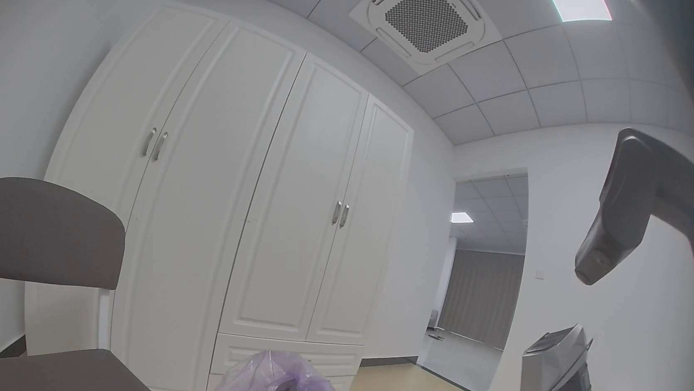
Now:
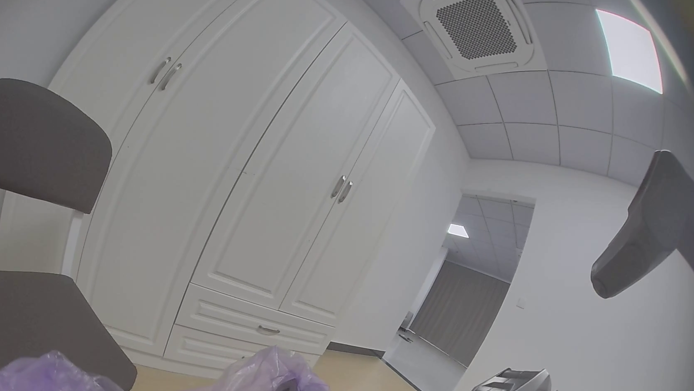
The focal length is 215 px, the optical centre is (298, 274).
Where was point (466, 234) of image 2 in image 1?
[470, 219]
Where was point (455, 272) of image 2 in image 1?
[469, 259]
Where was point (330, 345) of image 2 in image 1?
[362, 363]
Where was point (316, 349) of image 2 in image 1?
[349, 370]
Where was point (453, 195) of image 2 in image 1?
[447, 186]
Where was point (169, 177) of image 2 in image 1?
[180, 239]
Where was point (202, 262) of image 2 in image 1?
[226, 312]
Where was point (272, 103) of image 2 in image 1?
[258, 150]
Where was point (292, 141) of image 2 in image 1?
[285, 181]
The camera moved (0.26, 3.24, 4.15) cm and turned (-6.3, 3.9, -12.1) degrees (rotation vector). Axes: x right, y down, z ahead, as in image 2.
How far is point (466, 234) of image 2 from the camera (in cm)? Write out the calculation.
In image 1: (470, 219)
Lens distortion: too large to triangulate
Depth by eye: about 418.3 cm
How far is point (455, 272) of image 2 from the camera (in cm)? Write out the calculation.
In image 1: (469, 259)
Lens distortion: too large to triangulate
Depth by eye: about 607.5 cm
